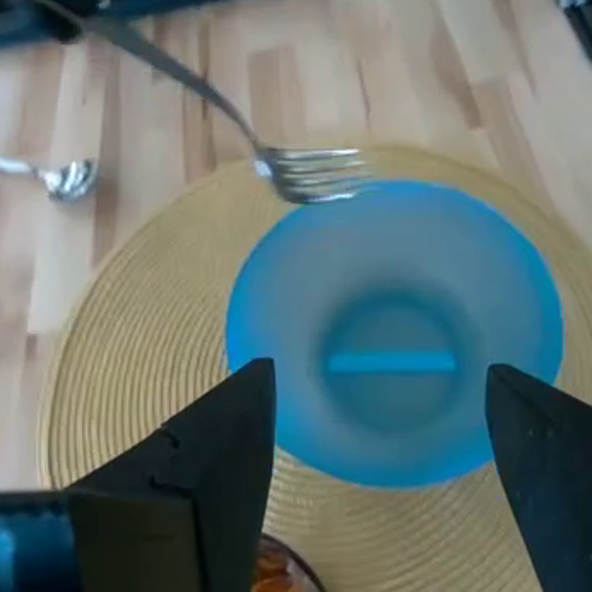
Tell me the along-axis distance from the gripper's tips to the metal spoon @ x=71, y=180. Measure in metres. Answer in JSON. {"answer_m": 0.333}
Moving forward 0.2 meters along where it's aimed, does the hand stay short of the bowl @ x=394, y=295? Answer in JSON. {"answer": true}
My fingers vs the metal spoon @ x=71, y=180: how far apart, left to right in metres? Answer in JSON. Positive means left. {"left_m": 0.218}
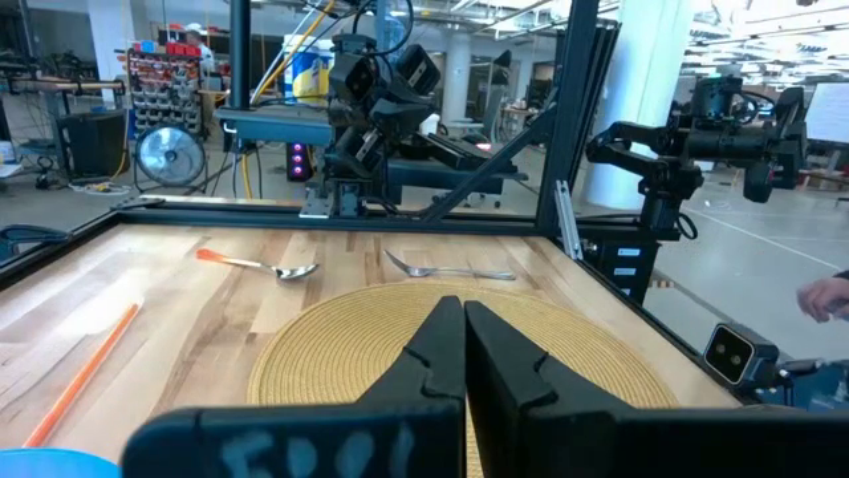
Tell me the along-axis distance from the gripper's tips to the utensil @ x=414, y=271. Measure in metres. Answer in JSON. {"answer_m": 0.316}
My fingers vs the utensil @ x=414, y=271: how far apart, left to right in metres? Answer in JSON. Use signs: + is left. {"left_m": 0.026}
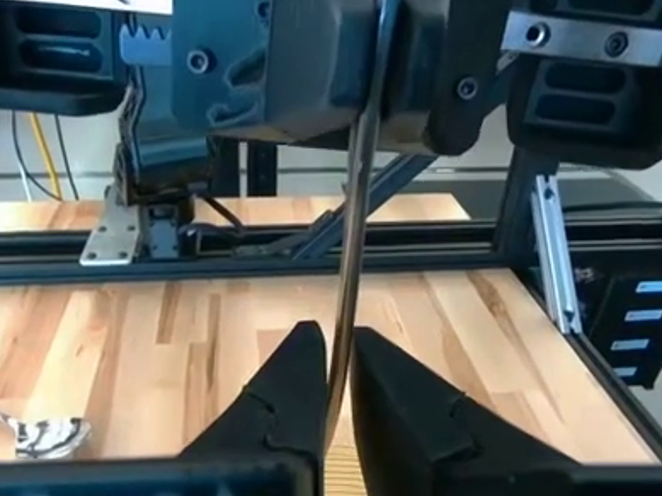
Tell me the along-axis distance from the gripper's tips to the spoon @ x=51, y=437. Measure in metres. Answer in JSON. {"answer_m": 0.204}
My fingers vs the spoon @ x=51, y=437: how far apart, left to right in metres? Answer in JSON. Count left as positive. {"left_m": 0.171}
